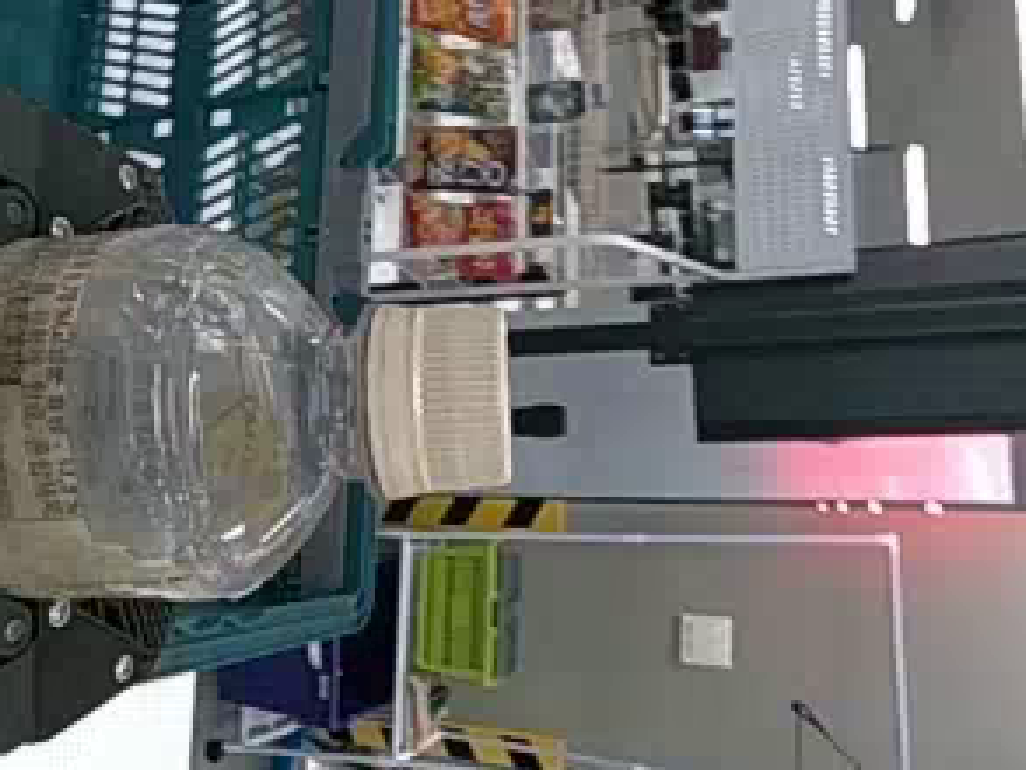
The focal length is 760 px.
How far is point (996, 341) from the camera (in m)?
1.189
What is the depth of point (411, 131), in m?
1.506
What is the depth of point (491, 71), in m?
1.525
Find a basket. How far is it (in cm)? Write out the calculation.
Position in the image: (467, 638)
Edges: (469, 544), (469, 680)
Size in the image = 680 - 544 = 136 px
Real size: about 32.2 cm
Distance from the camera = focal length * real size / size in the image = 760 * 32.2 / 136 = 179.9 cm
